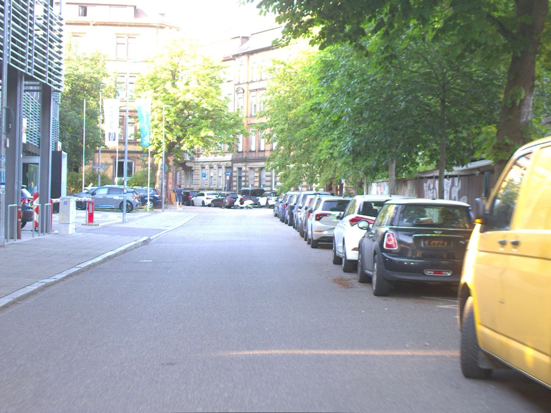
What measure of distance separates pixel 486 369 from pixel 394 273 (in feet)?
23.9

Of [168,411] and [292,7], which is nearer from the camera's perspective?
[168,411]

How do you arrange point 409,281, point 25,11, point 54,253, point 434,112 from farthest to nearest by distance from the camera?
point 434,112 > point 25,11 > point 54,253 > point 409,281

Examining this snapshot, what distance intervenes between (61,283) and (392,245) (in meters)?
5.27

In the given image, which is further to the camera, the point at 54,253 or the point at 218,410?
the point at 54,253

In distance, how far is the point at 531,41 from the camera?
25.0 m

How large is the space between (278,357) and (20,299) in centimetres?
565

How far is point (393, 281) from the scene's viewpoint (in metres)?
16.8

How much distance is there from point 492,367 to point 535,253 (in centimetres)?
178

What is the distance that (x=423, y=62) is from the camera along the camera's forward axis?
109ft

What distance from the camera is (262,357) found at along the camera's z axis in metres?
10.5

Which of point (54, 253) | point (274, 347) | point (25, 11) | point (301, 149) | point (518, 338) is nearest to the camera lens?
point (518, 338)

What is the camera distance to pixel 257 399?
8.38 meters

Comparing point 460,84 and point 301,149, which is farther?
point 301,149

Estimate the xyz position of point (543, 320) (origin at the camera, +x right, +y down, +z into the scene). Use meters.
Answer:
(1.68, 0.71, 7.43)

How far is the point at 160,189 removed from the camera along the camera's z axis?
7755 cm

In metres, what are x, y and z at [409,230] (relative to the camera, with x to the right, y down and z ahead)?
(1.89, 0.33, 16.69)

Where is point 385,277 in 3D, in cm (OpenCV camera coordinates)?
(157, 100, 1687)

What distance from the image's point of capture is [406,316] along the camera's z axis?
14233 millimetres

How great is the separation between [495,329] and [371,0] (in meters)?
15.2

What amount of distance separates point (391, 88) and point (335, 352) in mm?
21884

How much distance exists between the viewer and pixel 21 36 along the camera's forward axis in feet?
92.1

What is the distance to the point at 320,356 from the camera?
35.0 feet
